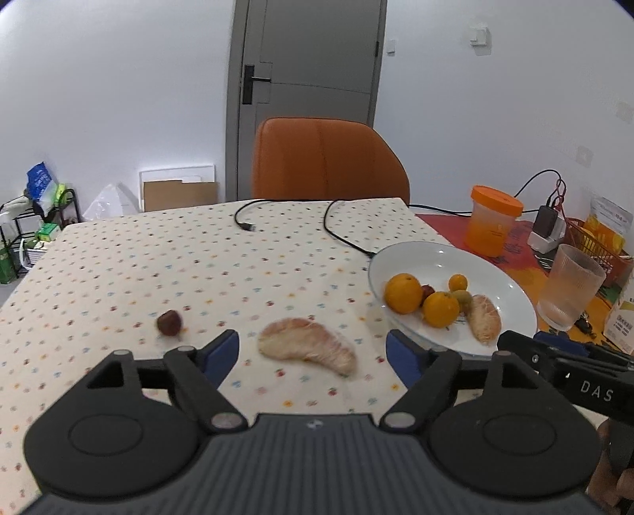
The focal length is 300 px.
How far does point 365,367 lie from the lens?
240mm

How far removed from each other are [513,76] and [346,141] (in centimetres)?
65.8

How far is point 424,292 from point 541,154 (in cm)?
76.6

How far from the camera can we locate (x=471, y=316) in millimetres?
289

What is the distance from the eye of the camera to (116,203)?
1270mm

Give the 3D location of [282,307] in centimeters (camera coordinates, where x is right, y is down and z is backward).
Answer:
(-3.3, 4.3, -29.5)

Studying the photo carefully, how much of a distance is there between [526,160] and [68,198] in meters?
2.18

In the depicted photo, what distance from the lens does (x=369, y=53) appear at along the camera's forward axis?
1400 mm

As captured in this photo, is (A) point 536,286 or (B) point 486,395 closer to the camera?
(B) point 486,395

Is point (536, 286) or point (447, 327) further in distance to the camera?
point (536, 286)

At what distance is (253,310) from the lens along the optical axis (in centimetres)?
29.0

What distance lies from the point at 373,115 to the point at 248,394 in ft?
5.87

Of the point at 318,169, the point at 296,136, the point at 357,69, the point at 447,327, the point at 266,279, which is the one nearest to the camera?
the point at 447,327

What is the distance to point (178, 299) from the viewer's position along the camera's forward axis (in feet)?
0.95

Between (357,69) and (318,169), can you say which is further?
(357,69)

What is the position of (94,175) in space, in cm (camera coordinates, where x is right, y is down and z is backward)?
(-129.3, -52.5, -131.8)

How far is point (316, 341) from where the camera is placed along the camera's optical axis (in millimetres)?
243

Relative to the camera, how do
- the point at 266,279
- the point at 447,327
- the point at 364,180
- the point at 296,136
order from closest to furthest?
the point at 447,327
the point at 266,279
the point at 296,136
the point at 364,180

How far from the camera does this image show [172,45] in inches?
43.55

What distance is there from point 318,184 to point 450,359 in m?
0.66

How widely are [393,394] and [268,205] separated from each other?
1.306 ft

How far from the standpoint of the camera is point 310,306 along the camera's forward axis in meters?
0.30

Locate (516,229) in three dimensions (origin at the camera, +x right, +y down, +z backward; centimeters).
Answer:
(49.8, -8.7, -60.4)
